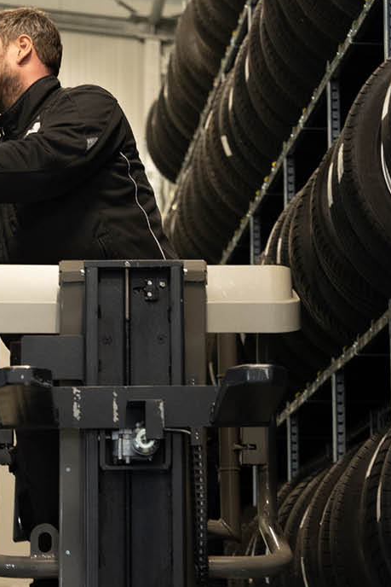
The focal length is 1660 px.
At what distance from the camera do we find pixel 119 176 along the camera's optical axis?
15.6 feet

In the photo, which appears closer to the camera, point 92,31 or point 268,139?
point 268,139

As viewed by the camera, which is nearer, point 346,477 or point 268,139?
point 346,477

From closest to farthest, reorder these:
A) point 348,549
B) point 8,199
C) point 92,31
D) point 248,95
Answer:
point 8,199, point 348,549, point 248,95, point 92,31

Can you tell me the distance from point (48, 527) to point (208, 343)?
586mm

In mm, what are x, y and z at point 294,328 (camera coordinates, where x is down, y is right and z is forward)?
(83, 241, 4093)

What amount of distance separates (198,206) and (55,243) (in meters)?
5.29

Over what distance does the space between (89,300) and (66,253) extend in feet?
2.69

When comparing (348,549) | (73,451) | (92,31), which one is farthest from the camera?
(92,31)

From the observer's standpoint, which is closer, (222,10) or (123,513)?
(123,513)

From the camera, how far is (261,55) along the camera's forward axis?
7.66m

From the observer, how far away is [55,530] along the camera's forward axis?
3.97 m

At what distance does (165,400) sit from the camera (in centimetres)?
380

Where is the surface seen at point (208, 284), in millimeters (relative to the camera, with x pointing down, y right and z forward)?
(-22, 31, 3999)

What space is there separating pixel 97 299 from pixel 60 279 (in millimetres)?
108

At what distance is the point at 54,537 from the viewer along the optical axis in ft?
12.9

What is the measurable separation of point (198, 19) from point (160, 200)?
6.22 meters

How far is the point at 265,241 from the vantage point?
9.45 m

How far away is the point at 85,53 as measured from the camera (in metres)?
17.0

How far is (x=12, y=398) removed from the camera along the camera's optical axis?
385 centimetres

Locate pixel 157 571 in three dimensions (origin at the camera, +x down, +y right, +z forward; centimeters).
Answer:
(62, -9, 383)

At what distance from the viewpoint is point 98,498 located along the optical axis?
3818 millimetres

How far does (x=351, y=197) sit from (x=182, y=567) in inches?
86.1
